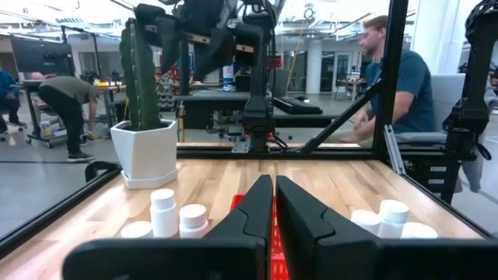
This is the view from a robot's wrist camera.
- the white bottle cap near (393, 213) along-axis offset from the gripper tips: 14 cm
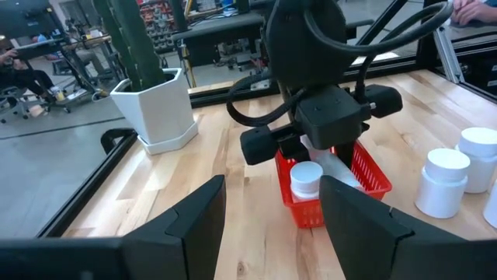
- the red basket near (306, 209) along-axis offset from the gripper tips: 14 cm
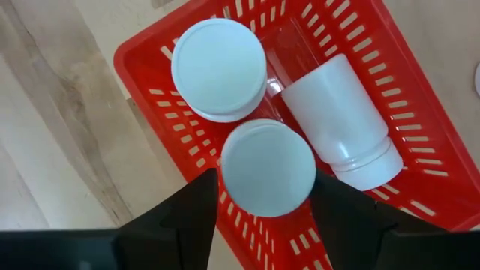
- the red basket near (307, 30) along-axis offset from the gripper tips: 7 cm
